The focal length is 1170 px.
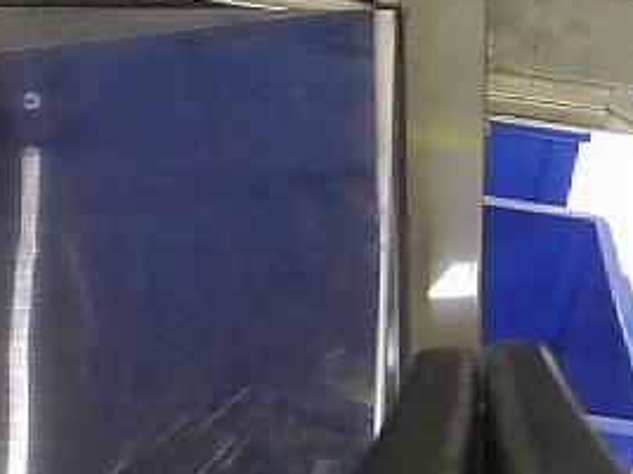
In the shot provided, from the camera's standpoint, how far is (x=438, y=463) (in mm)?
93

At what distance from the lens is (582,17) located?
709 millimetres

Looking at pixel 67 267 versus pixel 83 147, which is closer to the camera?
pixel 67 267

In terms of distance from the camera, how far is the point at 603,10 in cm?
70.5

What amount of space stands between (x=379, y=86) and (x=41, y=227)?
180 millimetres

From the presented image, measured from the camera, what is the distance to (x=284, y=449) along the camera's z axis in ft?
1.141

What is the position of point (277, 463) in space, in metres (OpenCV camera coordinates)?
(-0.010, 0.064, 0.342)

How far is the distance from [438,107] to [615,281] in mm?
552

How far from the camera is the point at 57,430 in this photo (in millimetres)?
361

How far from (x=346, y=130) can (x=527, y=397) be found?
1.401 feet

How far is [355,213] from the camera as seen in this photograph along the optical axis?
0.462 meters

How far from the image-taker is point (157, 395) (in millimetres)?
373

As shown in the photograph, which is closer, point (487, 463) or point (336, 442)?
point (487, 463)

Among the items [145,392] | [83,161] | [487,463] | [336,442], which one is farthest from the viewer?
[83,161]

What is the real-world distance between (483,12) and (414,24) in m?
0.040

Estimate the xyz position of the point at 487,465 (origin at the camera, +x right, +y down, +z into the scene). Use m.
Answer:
(0.014, 0.019, 0.100)

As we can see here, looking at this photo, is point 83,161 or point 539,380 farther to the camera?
point 83,161

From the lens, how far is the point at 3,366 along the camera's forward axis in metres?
0.390

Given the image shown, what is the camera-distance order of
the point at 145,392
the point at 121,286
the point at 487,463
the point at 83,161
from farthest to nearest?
the point at 83,161, the point at 121,286, the point at 145,392, the point at 487,463

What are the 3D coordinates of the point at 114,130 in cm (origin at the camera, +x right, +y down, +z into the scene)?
(-8.9, -4.8, 53.6)

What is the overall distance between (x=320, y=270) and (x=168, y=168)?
4.11 inches

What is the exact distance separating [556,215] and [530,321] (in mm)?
130

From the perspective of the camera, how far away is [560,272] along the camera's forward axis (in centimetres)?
129.0
